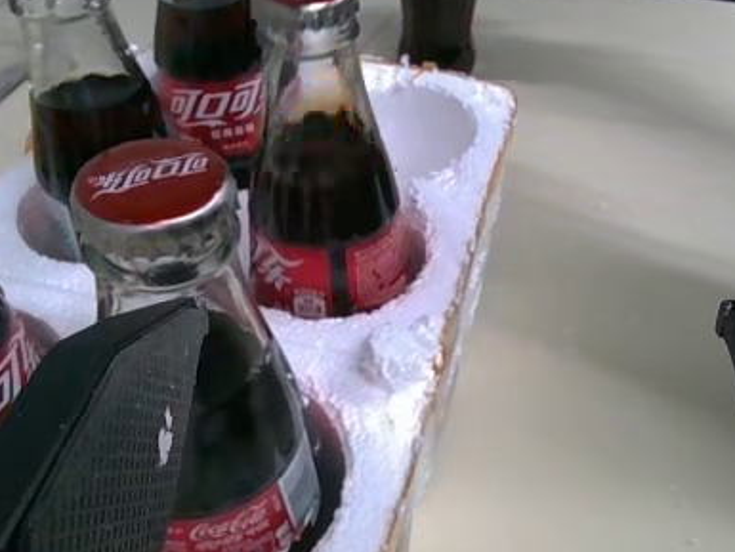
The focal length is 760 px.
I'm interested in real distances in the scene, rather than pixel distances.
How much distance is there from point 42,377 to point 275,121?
0.155 meters

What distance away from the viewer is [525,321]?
0.355 m

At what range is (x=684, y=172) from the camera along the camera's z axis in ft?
1.478

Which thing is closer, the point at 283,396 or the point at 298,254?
the point at 283,396

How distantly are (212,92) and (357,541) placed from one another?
0.198 meters

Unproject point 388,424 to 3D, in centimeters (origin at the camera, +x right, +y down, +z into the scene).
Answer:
(0.6, 3.9, 20.0)

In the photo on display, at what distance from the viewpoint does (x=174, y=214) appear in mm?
133

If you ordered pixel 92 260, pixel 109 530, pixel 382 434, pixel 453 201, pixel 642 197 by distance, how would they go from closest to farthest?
1. pixel 109 530
2. pixel 92 260
3. pixel 382 434
4. pixel 453 201
5. pixel 642 197

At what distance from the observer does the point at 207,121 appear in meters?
0.311

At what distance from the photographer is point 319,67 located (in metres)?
0.208

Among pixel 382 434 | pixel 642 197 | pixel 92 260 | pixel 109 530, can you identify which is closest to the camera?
pixel 109 530

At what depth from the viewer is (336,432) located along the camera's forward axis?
203 mm

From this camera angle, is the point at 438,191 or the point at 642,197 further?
the point at 642,197

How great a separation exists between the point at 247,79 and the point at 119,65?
0.075 meters

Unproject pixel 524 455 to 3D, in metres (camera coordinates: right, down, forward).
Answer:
(0.063, 0.072, 0.301)

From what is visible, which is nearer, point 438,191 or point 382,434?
point 382,434

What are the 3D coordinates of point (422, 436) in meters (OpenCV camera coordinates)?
(0.015, 0.043, 0.202)

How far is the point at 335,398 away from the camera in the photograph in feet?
0.681

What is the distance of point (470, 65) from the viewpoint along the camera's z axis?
53.4cm

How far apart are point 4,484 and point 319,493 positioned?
0.141m

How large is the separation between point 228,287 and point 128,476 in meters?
0.075

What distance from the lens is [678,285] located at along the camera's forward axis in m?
0.375

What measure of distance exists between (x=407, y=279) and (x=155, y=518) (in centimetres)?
17.4
